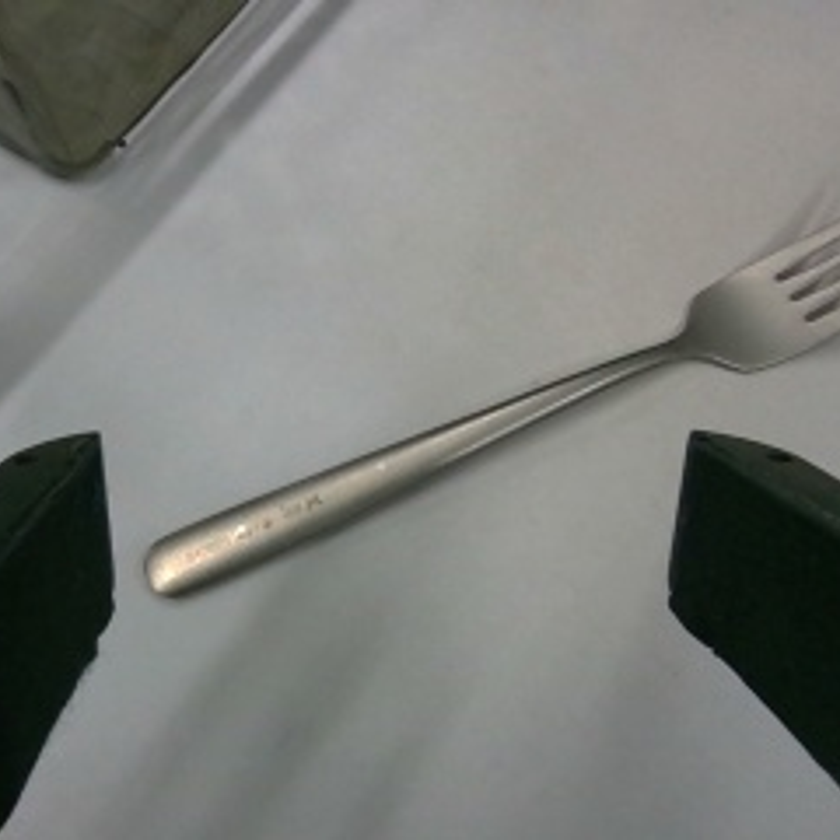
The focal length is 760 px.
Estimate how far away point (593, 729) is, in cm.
14.6
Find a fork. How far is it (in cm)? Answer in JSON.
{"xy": [799, 295], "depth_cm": 18.0}
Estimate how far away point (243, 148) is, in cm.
19.3
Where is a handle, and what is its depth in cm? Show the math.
Position in the image: (257, 530)
Opposite edges: (148, 578), (669, 346)
Apparent size = √((669 − 148)² + (578 − 346)²) = 570 px
Actual size ≈ 12.6 cm
Depth = focal length × actual size ÷ apparent size = 760 × 12.6 ÷ 570 = 16.8 cm
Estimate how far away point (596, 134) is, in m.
0.20
